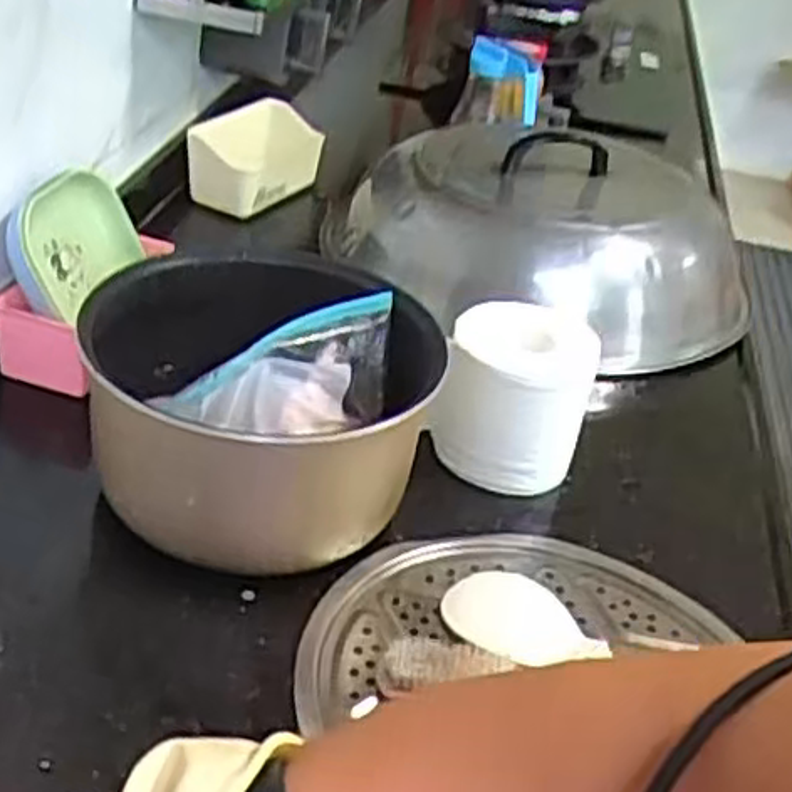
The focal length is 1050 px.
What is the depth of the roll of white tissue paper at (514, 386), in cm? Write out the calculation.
Edge pixels: (536, 305), (490, 492)
Real size ≈ 14.0 cm
Size in the image = √((536 − 490)² + (492 − 305)²) = 193 px
Depth = focal length × real size ÷ size in the image = 1050 × 14.0 ÷ 193 = 76.2 cm
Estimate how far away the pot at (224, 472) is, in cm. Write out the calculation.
Edge pixels: (80, 357), (448, 357)
Real size ≈ 24.5 cm
Size in the image = 448 − 80 = 368 px
Depth = focal length × real size ÷ size in the image = 1050 × 24.5 ÷ 368 = 69.9 cm
